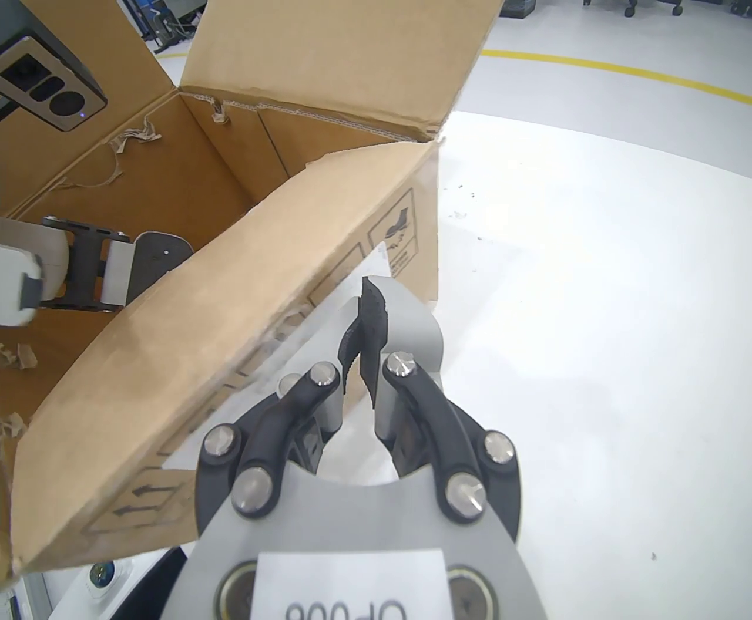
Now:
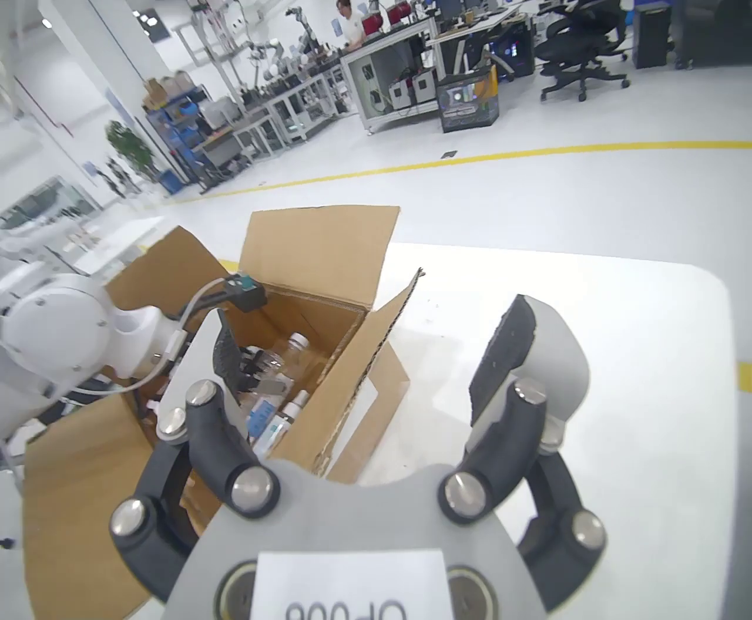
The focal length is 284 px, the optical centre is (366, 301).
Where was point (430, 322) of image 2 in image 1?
[463, 216]
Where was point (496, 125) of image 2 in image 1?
[530, 20]
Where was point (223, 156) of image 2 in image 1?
[186, 6]
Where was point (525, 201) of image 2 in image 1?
[549, 116]
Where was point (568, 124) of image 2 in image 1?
[612, 38]
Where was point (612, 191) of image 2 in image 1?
[646, 124]
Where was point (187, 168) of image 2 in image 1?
[139, 16]
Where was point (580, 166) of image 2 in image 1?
[616, 88]
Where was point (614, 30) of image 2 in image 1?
out of view
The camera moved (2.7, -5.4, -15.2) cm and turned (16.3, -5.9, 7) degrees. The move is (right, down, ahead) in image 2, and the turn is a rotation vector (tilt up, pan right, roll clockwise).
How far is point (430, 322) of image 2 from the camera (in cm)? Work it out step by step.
Match in image 1: (463, 216)
Lens distortion: small
With the camera's turn undone = (463, 216) rotated by (-16.3, 5.9, -7) degrees = (485, 285)
Disparity in x = 485 - 430 = 55 px
Pixels from centre = 485 - 366 = 119 px
Depth = (focal length * move right - pixels from centre * move ahead) / disparity = (284 * 2.7 - 119 * (-15.2)) / 55 = (766.8 - (-1808.8)) / 55 = 2575.6 / 55 = 46.8 cm
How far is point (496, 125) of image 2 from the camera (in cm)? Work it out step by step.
Match in image 1: (530, 20)
Lens distortion: too large to triangulate
Depth ≈ 232.6 cm
